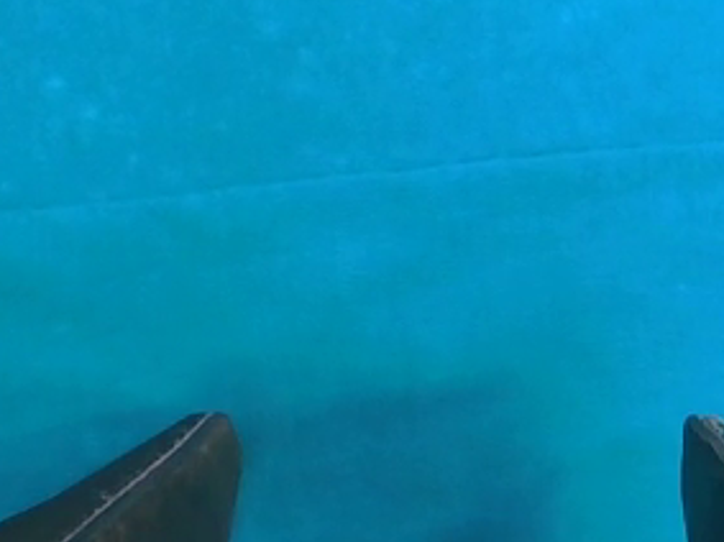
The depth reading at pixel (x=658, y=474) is 18.1 cm.
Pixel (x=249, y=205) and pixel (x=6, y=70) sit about 4.1 cm from each other.
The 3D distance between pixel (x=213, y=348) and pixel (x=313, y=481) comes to 2.6 cm.
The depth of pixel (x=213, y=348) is 16.0 cm.
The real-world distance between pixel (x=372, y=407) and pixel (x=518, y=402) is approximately 2.7 cm.
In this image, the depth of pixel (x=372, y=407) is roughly 16.6 cm.
